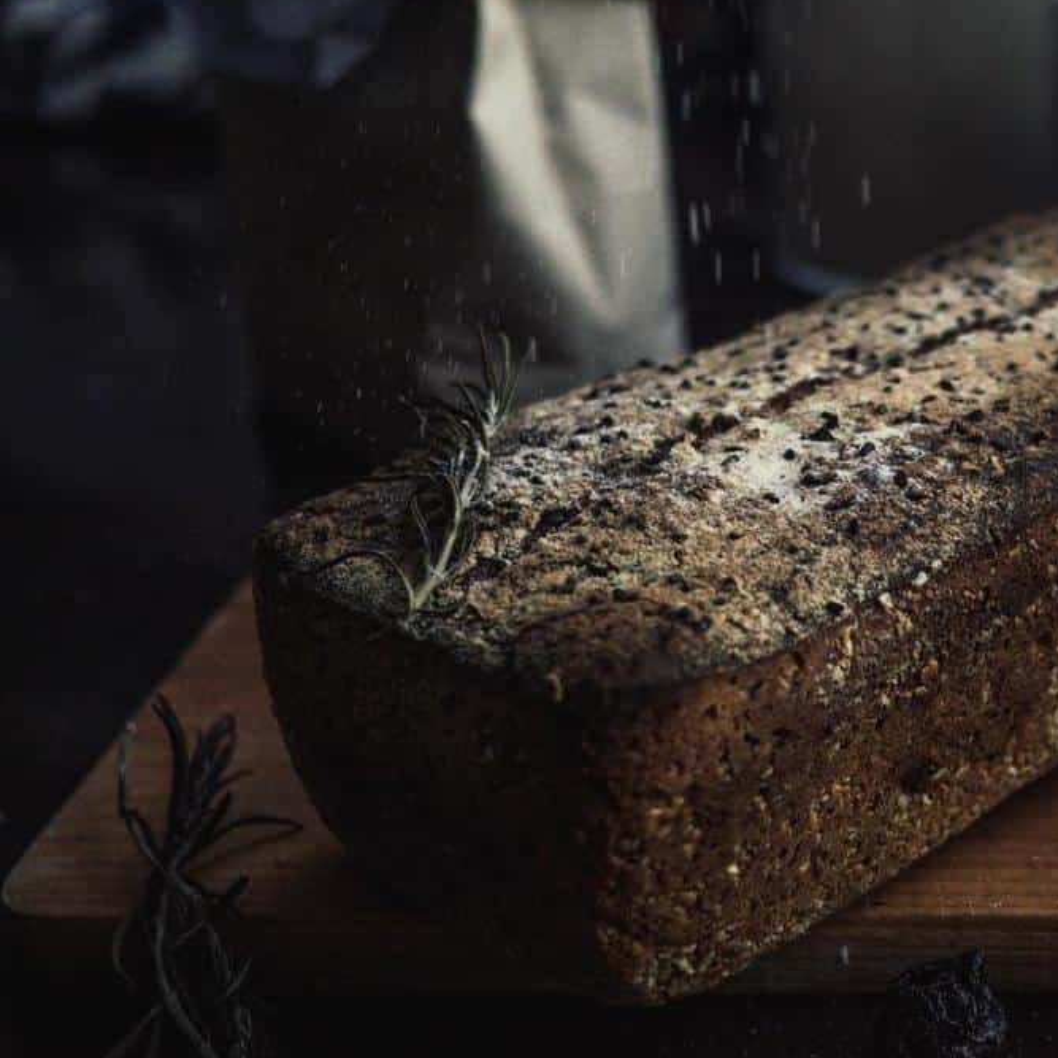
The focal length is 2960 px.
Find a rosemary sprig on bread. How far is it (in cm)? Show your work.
Position in the image: (452, 473)
Edge pixels: (406, 614), (503, 333)
Apparent span = sqrt((503 - 406)^2 + (614 - 333)^2) = 297 px
Real span: about 5.5 cm
Distance from the camera = focal length * real span / apparent span = 2960 * 5.5 / 297 = 54.8 cm
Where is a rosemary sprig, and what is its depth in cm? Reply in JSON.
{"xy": [191, 962], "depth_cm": 54.6}
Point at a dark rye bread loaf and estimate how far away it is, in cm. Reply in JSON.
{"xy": [843, 582], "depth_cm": 53.3}
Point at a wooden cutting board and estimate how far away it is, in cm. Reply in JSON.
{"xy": [1001, 881], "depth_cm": 56.4}
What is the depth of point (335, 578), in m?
0.528
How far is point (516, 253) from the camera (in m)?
0.730
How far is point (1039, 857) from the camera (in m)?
0.573
